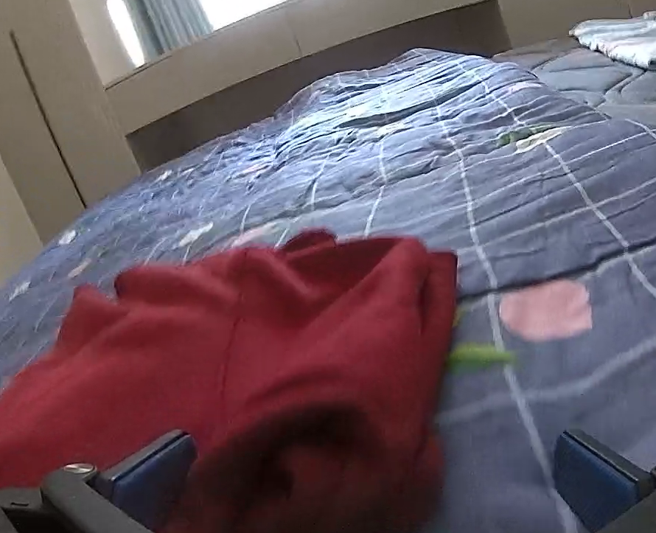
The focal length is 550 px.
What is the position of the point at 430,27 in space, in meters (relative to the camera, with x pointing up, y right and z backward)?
(0.844, 0.342, -1.785)

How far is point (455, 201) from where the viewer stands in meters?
0.367

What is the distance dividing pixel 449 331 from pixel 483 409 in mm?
45

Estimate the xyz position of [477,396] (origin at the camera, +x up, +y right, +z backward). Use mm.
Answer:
(-45, 51, -181)

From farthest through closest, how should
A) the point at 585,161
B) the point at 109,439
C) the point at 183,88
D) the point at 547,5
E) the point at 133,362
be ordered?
the point at 183,88
the point at 547,5
the point at 585,161
the point at 133,362
the point at 109,439

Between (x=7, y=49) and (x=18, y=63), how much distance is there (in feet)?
0.285

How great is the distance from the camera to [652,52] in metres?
0.673

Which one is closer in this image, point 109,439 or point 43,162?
point 109,439

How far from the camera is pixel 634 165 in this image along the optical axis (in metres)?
0.296

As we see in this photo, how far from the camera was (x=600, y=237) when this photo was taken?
251 millimetres

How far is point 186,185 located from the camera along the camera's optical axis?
967 millimetres

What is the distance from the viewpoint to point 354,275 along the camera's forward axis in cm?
24.7

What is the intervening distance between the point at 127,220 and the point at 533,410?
2.732ft

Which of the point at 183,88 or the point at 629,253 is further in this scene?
the point at 183,88

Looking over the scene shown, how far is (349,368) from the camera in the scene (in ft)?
0.507

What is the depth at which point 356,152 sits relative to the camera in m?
0.619

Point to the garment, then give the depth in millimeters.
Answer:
(257, 359), 209 millimeters

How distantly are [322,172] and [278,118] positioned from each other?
2.464 ft
